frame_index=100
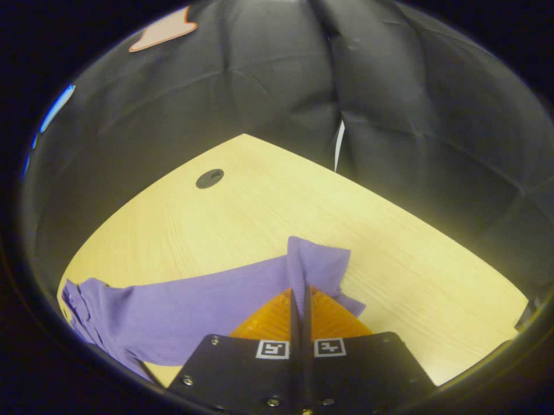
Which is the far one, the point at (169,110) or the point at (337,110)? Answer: the point at (337,110)
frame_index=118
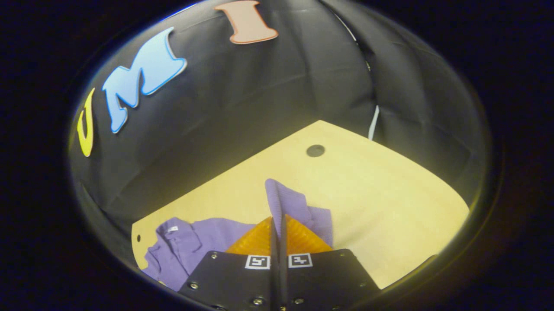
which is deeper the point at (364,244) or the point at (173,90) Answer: the point at (173,90)
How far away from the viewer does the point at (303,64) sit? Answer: ~14.8 inches
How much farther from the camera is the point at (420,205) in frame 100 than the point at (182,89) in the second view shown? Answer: 5.0 inches
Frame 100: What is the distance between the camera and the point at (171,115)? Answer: ~13.0 inches
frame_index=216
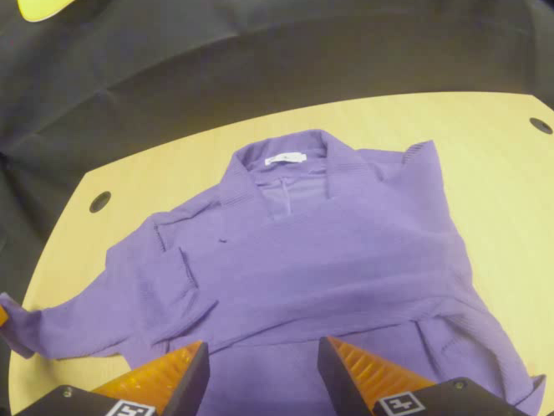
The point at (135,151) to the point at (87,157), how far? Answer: ~6.2 inches
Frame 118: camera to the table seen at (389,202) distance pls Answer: ~7.0 inches
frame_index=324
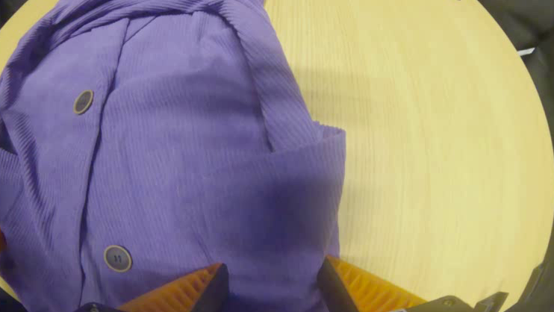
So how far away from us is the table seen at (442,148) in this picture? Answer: ~6.1 inches
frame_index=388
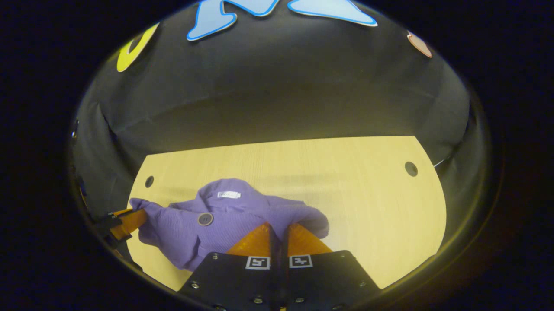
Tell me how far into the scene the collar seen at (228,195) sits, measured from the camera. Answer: ~11.7 inches
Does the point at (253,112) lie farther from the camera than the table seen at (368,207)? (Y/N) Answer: Y
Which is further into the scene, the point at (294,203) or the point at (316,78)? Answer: the point at (294,203)
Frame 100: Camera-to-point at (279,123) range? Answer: ~18.3 inches
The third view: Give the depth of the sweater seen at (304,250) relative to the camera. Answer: ~9.8 inches
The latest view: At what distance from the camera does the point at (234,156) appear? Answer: ~15.2 inches
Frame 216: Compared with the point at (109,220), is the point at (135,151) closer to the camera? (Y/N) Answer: N
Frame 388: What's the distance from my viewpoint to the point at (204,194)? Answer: ~11.1 inches
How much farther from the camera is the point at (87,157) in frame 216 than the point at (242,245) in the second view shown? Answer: 18.8 inches
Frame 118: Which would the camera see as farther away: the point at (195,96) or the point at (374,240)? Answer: the point at (195,96)
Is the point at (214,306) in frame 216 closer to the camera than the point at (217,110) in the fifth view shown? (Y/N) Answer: Y
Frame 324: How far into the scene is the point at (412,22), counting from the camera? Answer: ~7.4 inches
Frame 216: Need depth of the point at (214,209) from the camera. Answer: ~13.1 inches
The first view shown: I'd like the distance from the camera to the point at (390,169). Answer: ~16.8 inches
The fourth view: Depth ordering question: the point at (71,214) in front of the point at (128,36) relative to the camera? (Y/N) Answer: Y
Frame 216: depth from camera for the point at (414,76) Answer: ~16.3 inches
